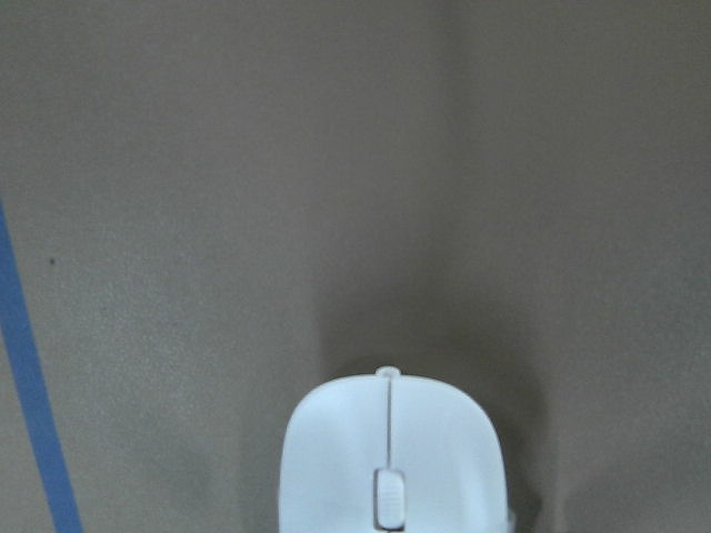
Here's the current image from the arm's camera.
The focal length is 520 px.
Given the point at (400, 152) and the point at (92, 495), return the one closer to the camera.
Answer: The point at (400, 152)
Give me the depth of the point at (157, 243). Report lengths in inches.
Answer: 5.5 inches
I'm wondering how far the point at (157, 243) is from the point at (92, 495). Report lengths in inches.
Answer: 3.6 inches
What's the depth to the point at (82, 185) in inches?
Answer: 5.4 inches
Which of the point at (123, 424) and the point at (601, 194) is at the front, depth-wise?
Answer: The point at (601, 194)
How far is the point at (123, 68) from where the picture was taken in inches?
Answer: 5.0 inches
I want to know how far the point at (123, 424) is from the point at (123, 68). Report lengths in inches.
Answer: 4.1 inches
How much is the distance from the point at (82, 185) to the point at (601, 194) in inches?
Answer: 5.2 inches
